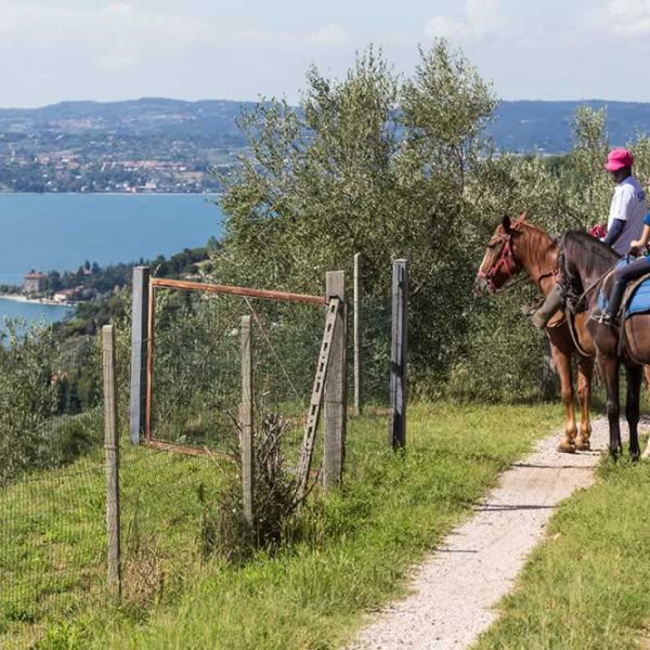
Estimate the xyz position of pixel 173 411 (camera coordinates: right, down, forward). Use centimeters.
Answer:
(-178, 102, 1391)

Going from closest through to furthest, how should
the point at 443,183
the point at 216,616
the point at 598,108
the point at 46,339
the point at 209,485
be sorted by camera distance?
the point at 216,616, the point at 209,485, the point at 443,183, the point at 598,108, the point at 46,339

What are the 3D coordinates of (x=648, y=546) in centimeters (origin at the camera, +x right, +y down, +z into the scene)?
(243, 166, 885)

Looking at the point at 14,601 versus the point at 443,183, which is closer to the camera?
the point at 14,601

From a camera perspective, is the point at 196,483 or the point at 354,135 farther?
the point at 354,135

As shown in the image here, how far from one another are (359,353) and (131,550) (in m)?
5.41

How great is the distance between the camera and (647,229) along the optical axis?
11.6m

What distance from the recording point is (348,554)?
29.8 feet

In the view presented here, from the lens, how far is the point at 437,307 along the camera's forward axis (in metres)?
22.5

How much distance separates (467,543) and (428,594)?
1670 mm

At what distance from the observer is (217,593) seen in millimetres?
8141

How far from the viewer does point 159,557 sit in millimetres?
9148

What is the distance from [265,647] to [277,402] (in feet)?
16.8

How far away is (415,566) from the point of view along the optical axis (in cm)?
916

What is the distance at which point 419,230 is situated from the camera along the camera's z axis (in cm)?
2341

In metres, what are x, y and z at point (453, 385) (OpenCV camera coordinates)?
(2.18, 1.02, 20.05)

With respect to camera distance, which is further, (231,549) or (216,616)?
(231,549)

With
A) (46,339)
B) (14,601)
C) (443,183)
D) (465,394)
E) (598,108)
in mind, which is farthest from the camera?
(46,339)

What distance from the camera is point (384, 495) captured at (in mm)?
11297

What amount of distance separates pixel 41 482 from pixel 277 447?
3744 millimetres

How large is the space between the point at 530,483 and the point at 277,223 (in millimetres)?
13784

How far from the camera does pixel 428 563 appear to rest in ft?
30.3

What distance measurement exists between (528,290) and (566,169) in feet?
34.2
